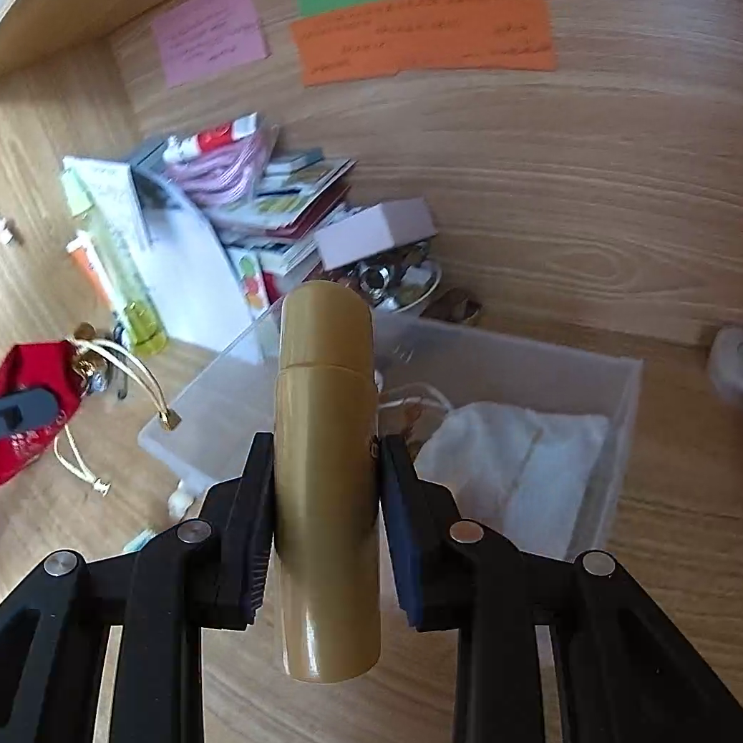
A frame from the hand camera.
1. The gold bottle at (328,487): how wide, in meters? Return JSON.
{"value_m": 0.025}
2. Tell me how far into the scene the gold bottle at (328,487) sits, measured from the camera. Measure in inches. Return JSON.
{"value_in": 4.0}
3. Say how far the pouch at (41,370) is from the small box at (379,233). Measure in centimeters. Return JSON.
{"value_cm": 23.8}
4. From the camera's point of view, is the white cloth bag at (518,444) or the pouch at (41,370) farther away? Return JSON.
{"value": "white cloth bag"}
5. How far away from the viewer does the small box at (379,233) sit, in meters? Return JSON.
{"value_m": 0.310}
